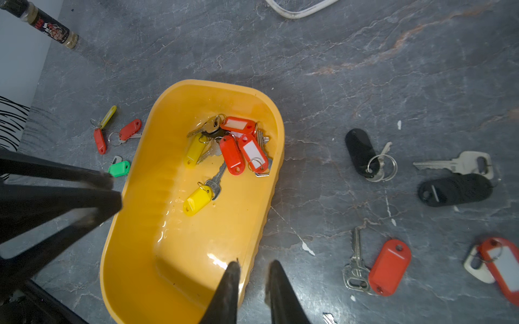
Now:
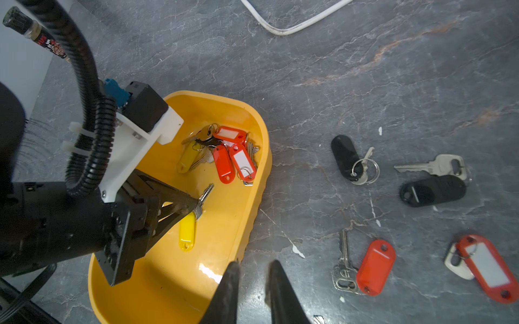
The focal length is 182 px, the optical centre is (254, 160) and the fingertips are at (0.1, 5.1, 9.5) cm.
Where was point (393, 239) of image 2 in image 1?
[409, 239]
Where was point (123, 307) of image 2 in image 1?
[133, 300]
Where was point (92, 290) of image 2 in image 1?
[103, 281]
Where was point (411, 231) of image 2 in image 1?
[428, 231]
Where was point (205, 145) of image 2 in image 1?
[212, 137]
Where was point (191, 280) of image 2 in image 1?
[204, 276]
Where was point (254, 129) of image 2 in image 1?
[264, 119]
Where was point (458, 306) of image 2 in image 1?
[475, 310]
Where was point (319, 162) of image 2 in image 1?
[332, 157]
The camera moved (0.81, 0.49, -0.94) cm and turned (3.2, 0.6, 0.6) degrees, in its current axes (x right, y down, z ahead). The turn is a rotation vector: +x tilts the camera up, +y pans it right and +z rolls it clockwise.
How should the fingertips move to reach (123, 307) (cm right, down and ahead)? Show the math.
In image 1: (133, 300)
Lens distortion: small
Corrected for the turn = (133, 300) rotated by (-3.2, -0.6, -0.6) degrees = (126, 319)
Disparity in y = 319 - 307 = 12 px
Pixels from centre = 319 - 160 = 159 px
Depth = (focal length * move down - pixels from centre * move ahead) / disparity = (182 * 0.49 - 159 * (-0.94)) / 12 = (89.18 - (-149.46)) / 12 = 238.64 / 12 = 19.9 cm
Right of the camera: about -14.4 cm
Down from the camera: about 15.0 cm
From the fingertips = (right, down, depth) - fingertips = (-14.4, 15.0, 19.9) - (0.1, 5.1, 9.5) = (-14.5, 9.9, 10.4) cm
Is that point where the fingertips would close? no
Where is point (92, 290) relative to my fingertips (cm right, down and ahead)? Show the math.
In image 1: (103, 281)
Lens distortion: small
Corrected for the turn = (103, 281) rotated by (-3.2, -0.6, -0.6) degrees = (95, 299)
Disparity in y = 299 - 290 = 9 px, too small to triangulate
Depth: about 19.7 cm
Right of the camera: about -17.6 cm
Down from the camera: about 13.1 cm
From the fingertips = (right, down, depth) - fingertips = (-17.6, 13.1, 19.7) - (0.1, 5.1, 9.5) = (-17.7, 8.0, 10.2) cm
Is that point where the fingertips would close? no
